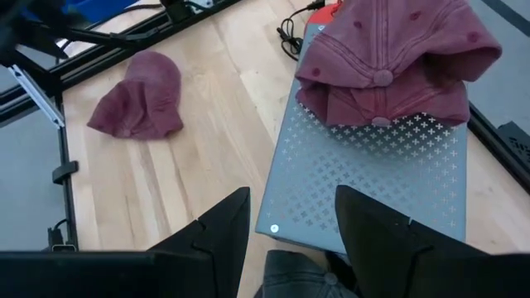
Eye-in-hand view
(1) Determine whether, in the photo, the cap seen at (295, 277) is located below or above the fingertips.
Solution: In the photo, the cap seen at (295, 277) is below the fingertips.
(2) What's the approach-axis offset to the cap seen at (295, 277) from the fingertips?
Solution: Around 18.5 centimetres to go.
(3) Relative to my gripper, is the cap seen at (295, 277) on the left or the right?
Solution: The cap seen at (295, 277)? right.
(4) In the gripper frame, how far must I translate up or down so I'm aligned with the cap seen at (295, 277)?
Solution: It's 23.4 centimetres down in the gripper's frame.
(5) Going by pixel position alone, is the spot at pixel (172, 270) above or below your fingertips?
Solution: The spot at pixel (172, 270) appears below the fingertips in the image.
